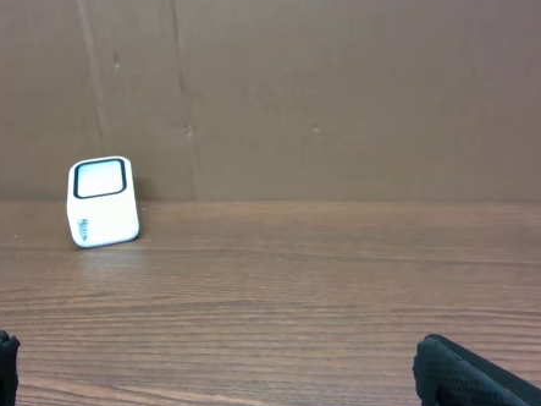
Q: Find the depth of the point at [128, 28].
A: Around 55 centimeters.
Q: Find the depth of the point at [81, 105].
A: Around 61 centimeters.
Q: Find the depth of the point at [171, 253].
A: Around 50 centimeters.
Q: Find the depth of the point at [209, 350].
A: Around 35 centimeters.
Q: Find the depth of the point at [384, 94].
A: Around 56 centimeters.
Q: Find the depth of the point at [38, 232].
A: Around 56 centimeters.
